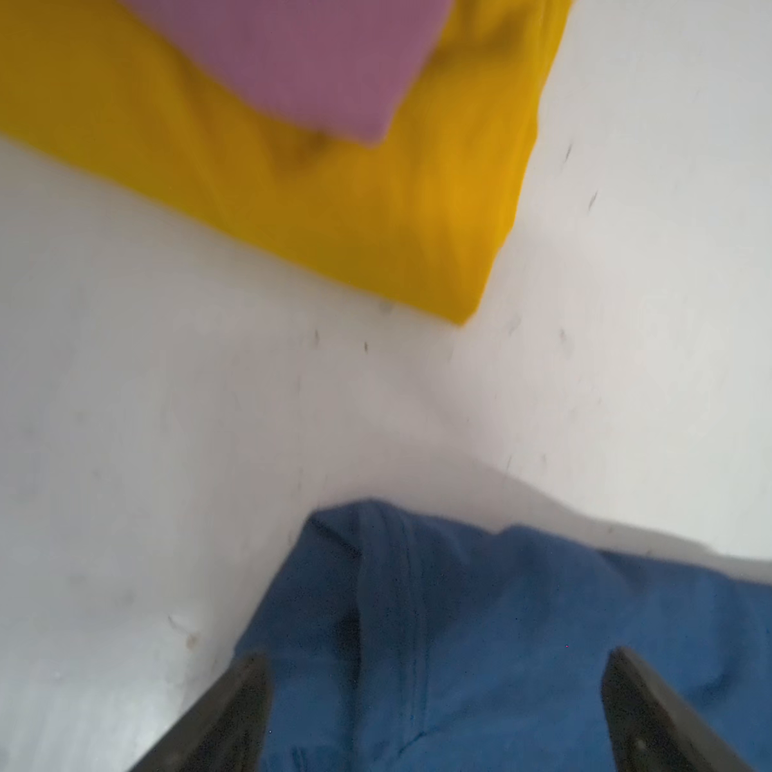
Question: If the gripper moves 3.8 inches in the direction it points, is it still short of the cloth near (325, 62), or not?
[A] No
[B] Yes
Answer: A

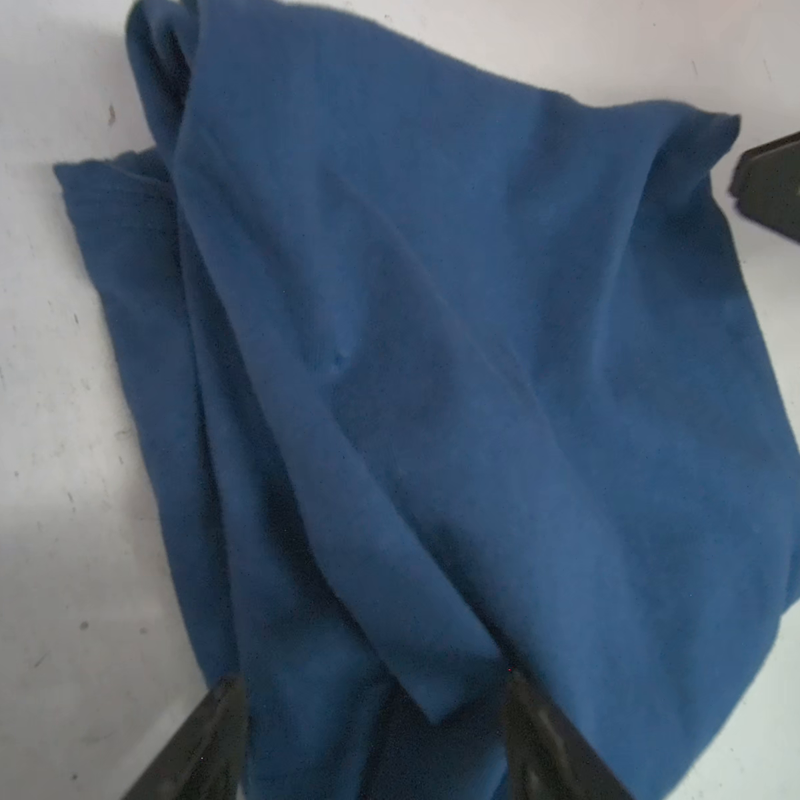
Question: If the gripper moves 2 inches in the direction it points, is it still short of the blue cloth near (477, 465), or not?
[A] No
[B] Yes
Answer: A

